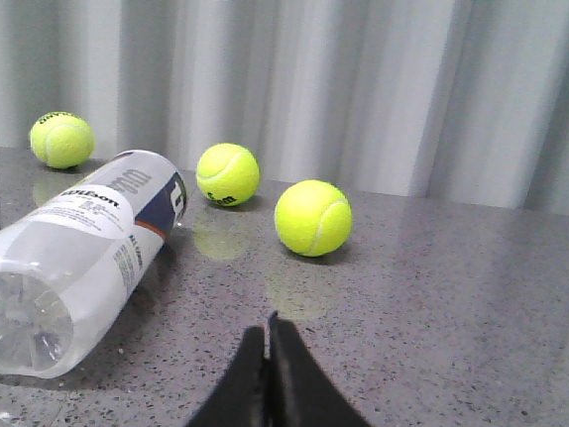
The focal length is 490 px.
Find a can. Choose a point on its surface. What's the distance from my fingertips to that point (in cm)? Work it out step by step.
Where the fingertips would meet: pixel (274, 360), depth: about 11.7 cm
Can: pixel (96, 233), depth: about 26.1 cm
Ahead = object depth - fingertip depth = 26.1 - 11.7 = 14.4 cm
Right of the fingertips: about -9.1 cm
Down from the fingertips: about -2.8 cm
Total distance = sqrt(ahead^2 + right^2 + down^2) = sqrt(14.4^2 + (-9.1)^2 + (-2.8)^2) = 17.3 cm
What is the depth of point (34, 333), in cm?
23.3
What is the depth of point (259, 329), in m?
0.111
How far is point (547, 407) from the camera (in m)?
0.271
